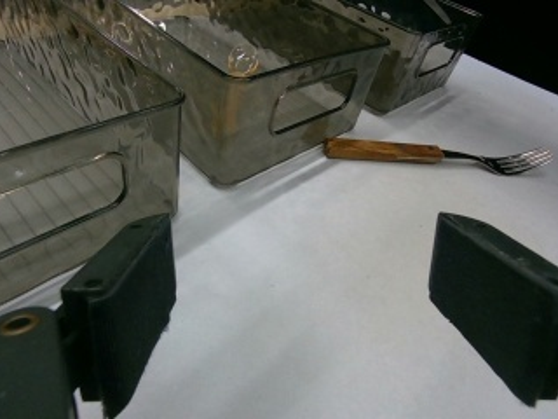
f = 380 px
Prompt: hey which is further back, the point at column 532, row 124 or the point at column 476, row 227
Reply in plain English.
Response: The point at column 532, row 124 lies farther out.

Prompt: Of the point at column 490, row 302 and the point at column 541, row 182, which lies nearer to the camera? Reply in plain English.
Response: The point at column 490, row 302 is in front.

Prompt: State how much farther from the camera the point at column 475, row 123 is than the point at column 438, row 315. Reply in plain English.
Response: Around 180mm deeper.

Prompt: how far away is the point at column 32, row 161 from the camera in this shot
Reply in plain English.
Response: Around 130mm.

